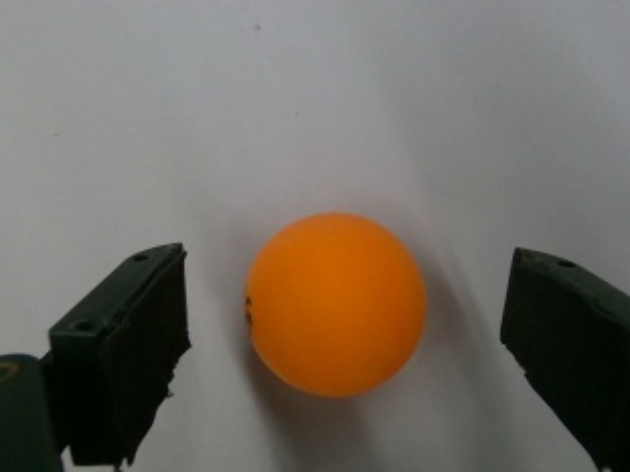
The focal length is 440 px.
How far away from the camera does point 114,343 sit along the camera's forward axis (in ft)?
0.201

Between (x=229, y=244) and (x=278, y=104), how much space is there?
43 millimetres

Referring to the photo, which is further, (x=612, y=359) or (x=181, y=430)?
(x=181, y=430)

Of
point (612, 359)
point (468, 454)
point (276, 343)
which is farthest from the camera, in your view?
point (468, 454)

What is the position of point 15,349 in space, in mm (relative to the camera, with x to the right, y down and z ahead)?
(-84, 32, 121)

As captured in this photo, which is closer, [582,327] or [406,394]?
[582,327]

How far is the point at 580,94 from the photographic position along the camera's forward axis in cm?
12.7

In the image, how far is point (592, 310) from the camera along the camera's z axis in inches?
2.69

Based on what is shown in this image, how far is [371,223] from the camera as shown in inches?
3.90

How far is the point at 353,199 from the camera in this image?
4.90 inches

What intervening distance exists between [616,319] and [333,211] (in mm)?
73

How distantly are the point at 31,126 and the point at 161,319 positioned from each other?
0.092m

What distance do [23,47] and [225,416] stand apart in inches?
5.04

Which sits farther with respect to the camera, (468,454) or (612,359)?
(468,454)

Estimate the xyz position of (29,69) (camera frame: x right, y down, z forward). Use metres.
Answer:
(-0.089, -0.052, 0.133)

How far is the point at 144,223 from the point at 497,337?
0.334 ft

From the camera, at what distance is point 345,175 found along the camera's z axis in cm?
12.5

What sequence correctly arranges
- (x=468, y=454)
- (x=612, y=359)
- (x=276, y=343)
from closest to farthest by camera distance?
1. (x=612, y=359)
2. (x=276, y=343)
3. (x=468, y=454)

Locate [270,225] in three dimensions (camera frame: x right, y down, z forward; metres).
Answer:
(-0.013, -0.003, 0.124)

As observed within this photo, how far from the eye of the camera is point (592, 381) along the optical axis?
0.227ft

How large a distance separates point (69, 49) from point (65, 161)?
0.119 feet

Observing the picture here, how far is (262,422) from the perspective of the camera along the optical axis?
0.116 meters

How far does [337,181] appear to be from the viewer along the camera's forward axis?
12.5cm
